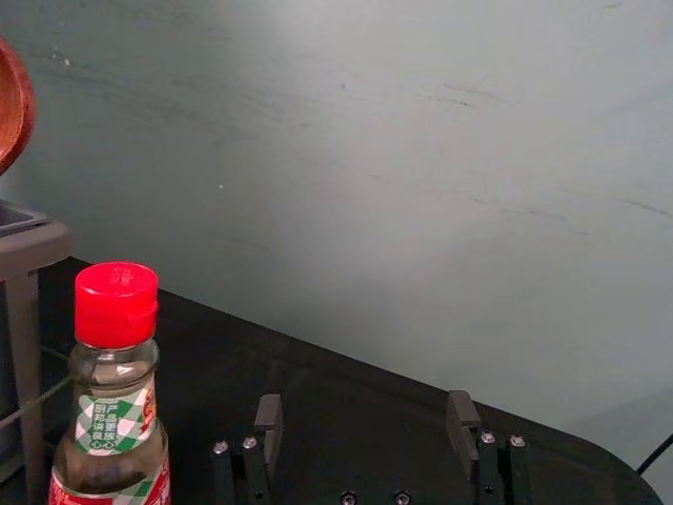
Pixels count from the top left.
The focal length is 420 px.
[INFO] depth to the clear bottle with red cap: 177 millimeters
